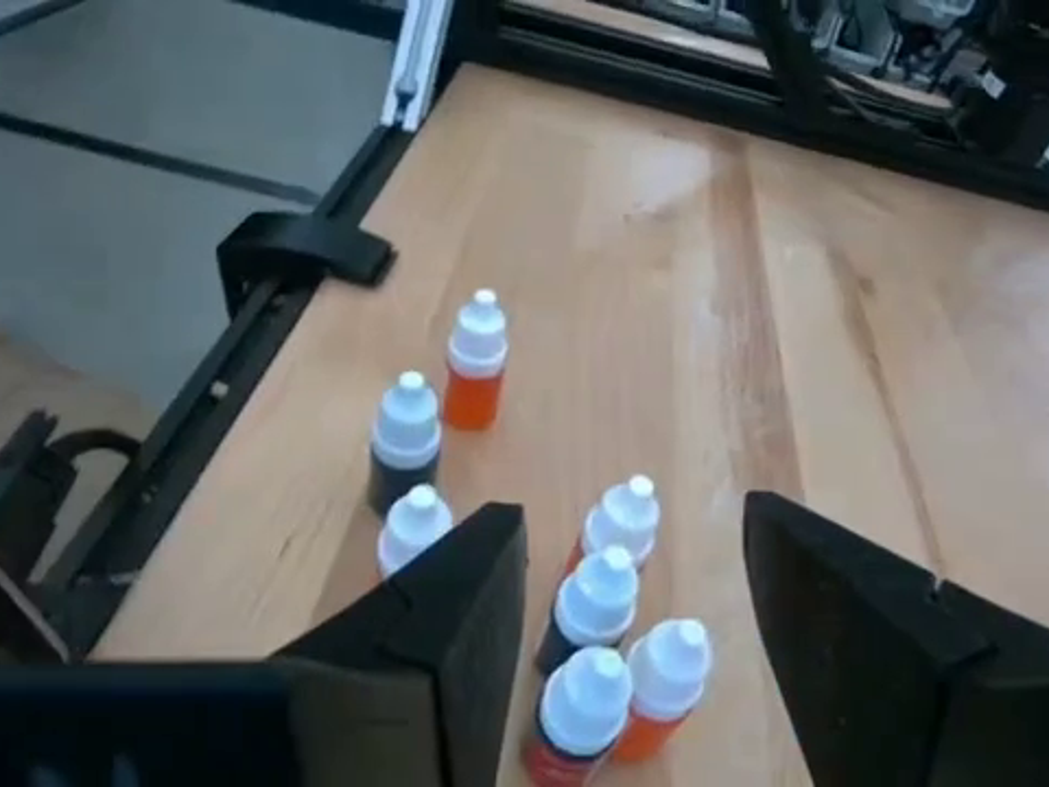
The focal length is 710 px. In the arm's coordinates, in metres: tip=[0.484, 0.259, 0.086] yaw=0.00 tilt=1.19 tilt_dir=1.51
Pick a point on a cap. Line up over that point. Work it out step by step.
Cap: at (582, 713)
Spot straight below the gripper: (585, 661)
Offset right in the picture ≈ 0.001 m
Offset up in the picture ≈ -0.007 m
Picture right, in the arm's axes = (cos(yaw), sin(yaw)) = (cos(0.00), sin(0.00)) = (1.000, 0.000)
Picture up, in the arm's axes = (-sin(yaw), cos(yaw)) = (0.000, 1.000)
Move = offset right * picture right + offset up * picture up = 0.001 * (1.000, 0.000) + (-0.007) * (0.000, 1.000) = (0.001, -0.007) m
Target = tip + move = (0.484, 0.259) + (0.001, -0.007) = (0.485, 0.252) m
Distance to move = sqrt(0.001^2 + (-0.007)^2) = 0.007 m
Already lined up (within 0.02 m)? 0.007 < 0.02, so yes
